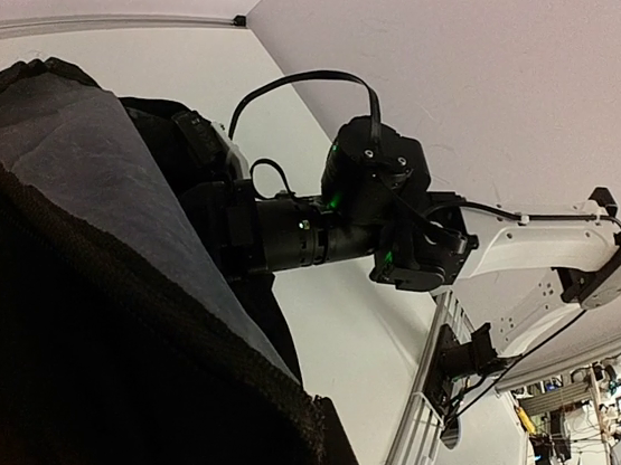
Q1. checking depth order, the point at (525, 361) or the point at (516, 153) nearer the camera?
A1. point at (516, 153)

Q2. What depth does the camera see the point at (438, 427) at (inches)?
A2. 22.1

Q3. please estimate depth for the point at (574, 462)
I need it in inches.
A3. 86.6

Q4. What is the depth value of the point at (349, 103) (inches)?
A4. 28.2

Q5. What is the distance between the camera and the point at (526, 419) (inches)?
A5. 36.5

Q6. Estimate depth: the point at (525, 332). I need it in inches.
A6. 18.9

